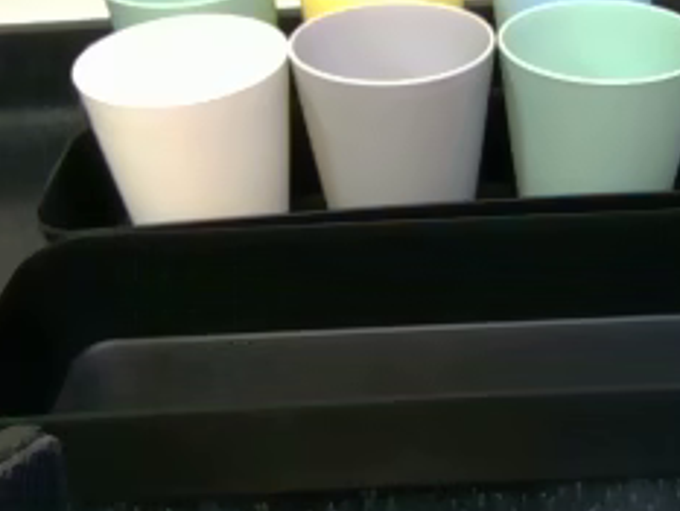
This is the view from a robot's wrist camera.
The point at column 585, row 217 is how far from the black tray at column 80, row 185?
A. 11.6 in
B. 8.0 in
B
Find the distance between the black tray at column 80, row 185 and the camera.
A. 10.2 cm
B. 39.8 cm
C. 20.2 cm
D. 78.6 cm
B
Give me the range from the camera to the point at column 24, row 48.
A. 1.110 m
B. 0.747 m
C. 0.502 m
C
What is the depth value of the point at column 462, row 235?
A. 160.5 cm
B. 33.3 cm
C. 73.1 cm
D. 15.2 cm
B
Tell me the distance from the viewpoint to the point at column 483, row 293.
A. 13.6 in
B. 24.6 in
A
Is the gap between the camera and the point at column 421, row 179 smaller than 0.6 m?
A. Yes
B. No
A
